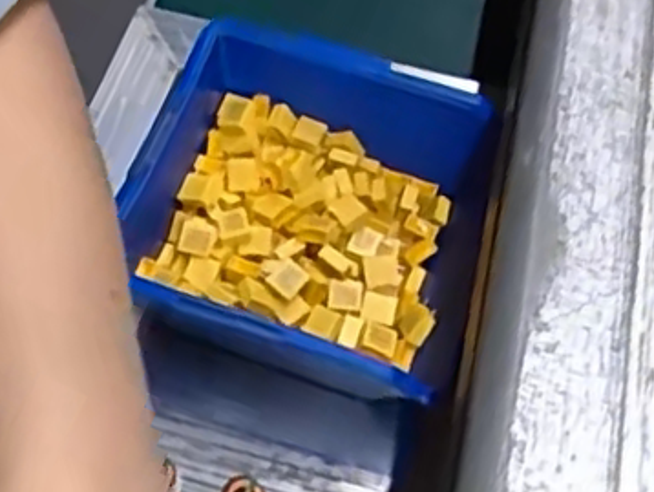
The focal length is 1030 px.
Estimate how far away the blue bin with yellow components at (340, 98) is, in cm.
39.5
